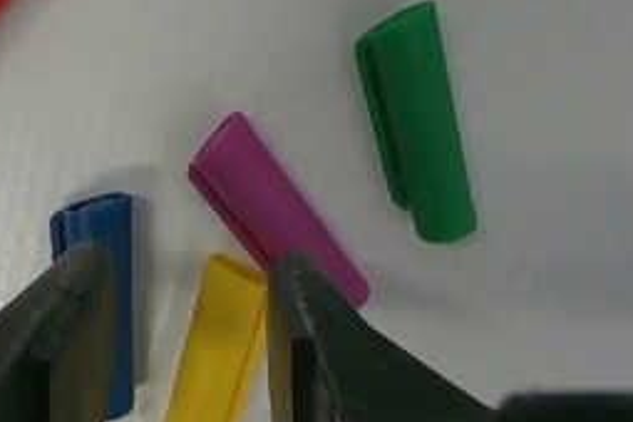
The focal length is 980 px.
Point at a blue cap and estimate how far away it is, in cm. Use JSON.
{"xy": [100, 219], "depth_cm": 16.7}
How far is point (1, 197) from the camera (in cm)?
17.3
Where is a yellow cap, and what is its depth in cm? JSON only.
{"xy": [227, 314], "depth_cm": 17.7}
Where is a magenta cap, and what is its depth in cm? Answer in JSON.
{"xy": [234, 170], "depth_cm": 16.7}
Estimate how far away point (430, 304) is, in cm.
18.4
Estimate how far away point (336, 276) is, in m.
0.177
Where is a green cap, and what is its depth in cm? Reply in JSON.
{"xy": [403, 70], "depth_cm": 16.3}
